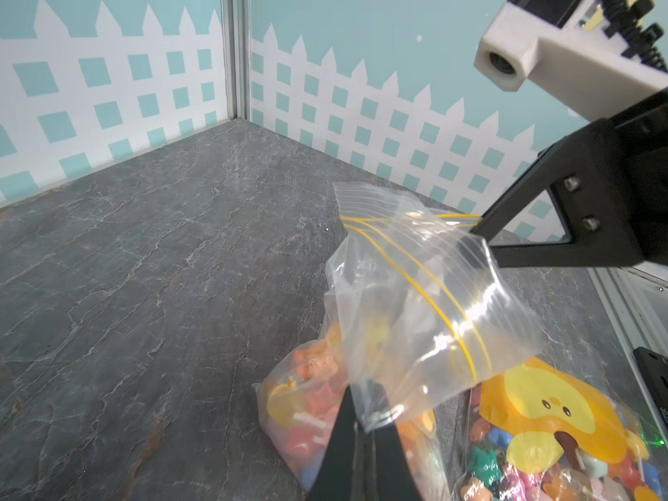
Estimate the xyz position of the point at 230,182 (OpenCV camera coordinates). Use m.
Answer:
(-0.148, -0.094, 0.425)

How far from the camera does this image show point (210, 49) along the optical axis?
513mm

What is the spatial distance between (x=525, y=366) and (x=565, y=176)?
209 mm

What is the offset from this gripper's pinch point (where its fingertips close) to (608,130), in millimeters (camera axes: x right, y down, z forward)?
(115, -99, 18)

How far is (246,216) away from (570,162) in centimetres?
34.0

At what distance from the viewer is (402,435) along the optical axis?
12.7 centimetres

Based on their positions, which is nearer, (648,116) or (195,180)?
(648,116)

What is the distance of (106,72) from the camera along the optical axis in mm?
391

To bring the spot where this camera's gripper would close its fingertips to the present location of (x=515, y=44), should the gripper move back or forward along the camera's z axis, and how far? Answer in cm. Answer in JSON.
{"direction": "forward", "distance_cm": 3.8}

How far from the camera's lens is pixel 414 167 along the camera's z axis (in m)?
0.54

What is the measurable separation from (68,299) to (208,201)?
17.0 centimetres

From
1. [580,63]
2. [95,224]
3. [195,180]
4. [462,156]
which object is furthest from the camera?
[462,156]

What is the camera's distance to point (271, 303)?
29.2 cm

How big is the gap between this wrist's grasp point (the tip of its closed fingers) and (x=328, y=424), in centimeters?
5.8

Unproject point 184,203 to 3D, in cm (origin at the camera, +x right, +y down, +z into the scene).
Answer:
(-18.5, -5.5, 37.3)

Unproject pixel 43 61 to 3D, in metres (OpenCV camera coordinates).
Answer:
(-0.315, -0.194, 0.337)

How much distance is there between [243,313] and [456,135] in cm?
43.7

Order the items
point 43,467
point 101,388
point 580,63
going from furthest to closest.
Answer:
point 101,388 → point 43,467 → point 580,63

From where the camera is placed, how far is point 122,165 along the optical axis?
403mm

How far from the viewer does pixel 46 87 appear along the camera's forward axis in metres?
0.35

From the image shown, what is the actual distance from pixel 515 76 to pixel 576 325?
352 millimetres

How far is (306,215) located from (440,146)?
28.5 centimetres

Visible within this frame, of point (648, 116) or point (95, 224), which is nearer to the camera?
point (648, 116)

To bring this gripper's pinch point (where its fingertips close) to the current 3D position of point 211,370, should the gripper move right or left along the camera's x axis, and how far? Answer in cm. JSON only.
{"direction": "left", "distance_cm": 10.7}

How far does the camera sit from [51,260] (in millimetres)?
286

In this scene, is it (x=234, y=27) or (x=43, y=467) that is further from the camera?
(x=234, y=27)

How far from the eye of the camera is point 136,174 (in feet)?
1.30
